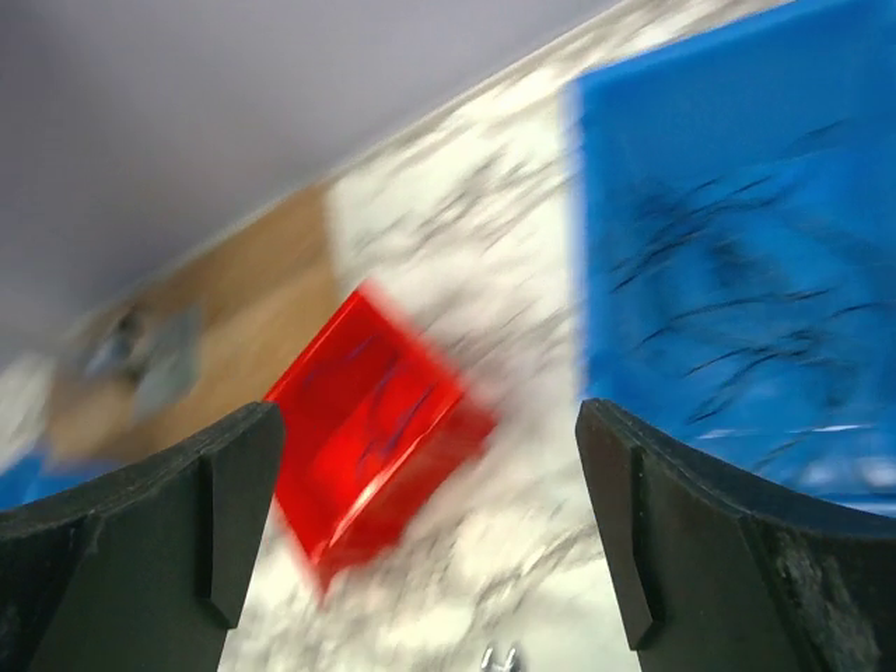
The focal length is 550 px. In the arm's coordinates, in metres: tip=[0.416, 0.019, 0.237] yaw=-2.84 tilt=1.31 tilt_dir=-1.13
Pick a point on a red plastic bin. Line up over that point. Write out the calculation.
Red plastic bin: pixel (381, 419)
Going straight down, the gripper lands at: (614, 499)
Offset right in the picture ≈ -0.168 m
Offset up in the picture ≈ 0.071 m
Picture right, in the arm's axes = (cos(yaw), sin(yaw)) = (cos(-2.84), sin(-2.84)) = (-0.955, -0.297)
Picture up, in the arm's axes = (-sin(yaw), cos(yaw)) = (0.297, -0.955)
Move = offset right * picture right + offset up * picture up = -0.168 * (-0.955, -0.297) + 0.071 * (0.297, -0.955) = (0.182, -0.018) m
Target = tip + move = (0.416, 0.019) + (0.182, -0.018) = (0.598, 0.001) m
Length of the move = sqrt(0.182^2 + (-0.018)^2) = 0.183 m
Lined up to begin with (within 0.02 m)? 0.183 >= 0.02, so no
